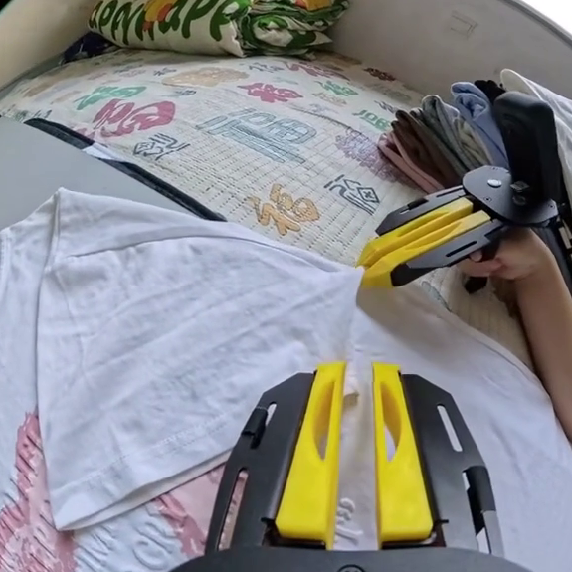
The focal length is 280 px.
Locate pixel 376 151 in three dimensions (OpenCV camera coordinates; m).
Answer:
(0.231, -0.392, 0.739)

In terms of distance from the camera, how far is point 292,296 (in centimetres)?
37.0

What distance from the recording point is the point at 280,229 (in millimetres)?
478

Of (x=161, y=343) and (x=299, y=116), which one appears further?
(x=299, y=116)

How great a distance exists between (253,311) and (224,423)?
13.8 cm

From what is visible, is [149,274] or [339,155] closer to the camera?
[149,274]

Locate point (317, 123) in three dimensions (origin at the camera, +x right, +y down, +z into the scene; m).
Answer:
(0.067, -0.484, 0.779)

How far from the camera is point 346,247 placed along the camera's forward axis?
480 mm

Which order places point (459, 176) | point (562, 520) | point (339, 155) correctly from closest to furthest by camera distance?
point (562, 520)
point (459, 176)
point (339, 155)

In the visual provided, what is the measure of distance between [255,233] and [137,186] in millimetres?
248

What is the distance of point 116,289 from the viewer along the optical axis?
34.8 cm

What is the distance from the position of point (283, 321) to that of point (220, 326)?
7.6 centimetres

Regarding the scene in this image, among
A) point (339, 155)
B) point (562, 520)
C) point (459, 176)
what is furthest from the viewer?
point (339, 155)

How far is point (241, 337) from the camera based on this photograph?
0.32m

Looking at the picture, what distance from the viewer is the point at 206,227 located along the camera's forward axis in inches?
16.73

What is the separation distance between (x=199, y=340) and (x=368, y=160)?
0.62 meters

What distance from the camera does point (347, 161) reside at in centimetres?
66.7

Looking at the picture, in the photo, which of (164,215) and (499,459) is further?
(164,215)

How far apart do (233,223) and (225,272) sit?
104 mm

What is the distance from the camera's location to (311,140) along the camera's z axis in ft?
2.30

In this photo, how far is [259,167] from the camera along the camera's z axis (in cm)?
58.3

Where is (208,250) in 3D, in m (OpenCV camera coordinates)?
(-0.110, -0.053, 0.401)

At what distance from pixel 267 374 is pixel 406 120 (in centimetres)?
64.3
